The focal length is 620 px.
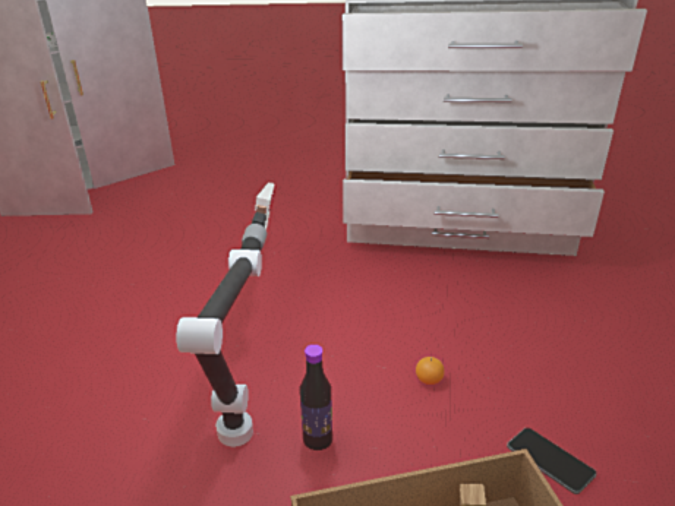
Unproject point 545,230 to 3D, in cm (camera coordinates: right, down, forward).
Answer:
(51.4, -5.5, 159.8)

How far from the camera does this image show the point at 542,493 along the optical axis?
100.5 cm

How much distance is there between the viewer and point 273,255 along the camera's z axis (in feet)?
5.907

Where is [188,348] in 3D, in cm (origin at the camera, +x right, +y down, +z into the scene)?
(-23.2, 14.9, 94.7)

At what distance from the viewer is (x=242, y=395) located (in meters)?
1.152

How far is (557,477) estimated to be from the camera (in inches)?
44.85

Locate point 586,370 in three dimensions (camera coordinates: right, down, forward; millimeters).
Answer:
(536, 257, 1386)

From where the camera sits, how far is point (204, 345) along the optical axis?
3.086 ft

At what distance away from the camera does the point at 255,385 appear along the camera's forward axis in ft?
4.425

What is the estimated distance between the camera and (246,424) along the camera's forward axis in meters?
1.207

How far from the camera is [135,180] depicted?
224.8 centimetres

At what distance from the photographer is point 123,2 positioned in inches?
78.58
